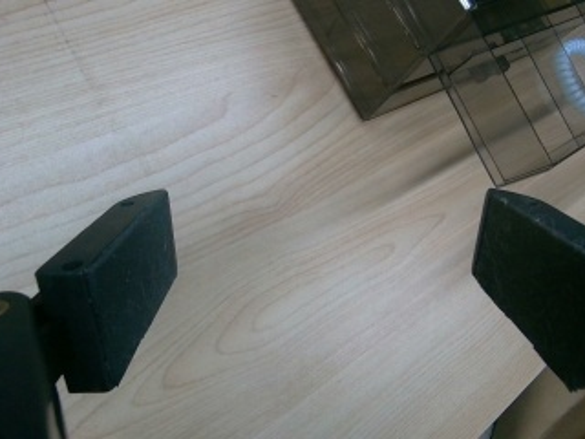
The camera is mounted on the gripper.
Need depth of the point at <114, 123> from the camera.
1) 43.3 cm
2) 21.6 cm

2) 21.6 cm

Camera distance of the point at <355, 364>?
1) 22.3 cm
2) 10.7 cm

1) 22.3 cm

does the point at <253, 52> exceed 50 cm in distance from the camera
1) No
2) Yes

1) No

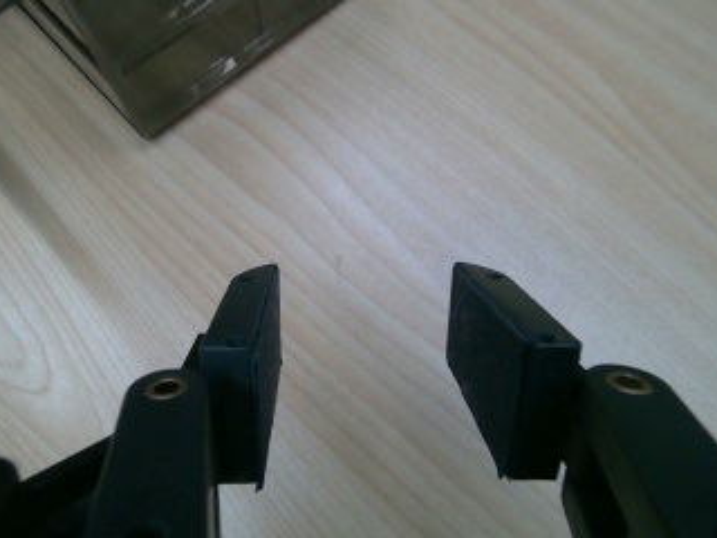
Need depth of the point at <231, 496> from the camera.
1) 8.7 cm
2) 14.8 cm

2) 14.8 cm

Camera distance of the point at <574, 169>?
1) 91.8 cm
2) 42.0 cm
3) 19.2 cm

3) 19.2 cm

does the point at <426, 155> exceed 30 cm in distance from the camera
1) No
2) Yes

1) No

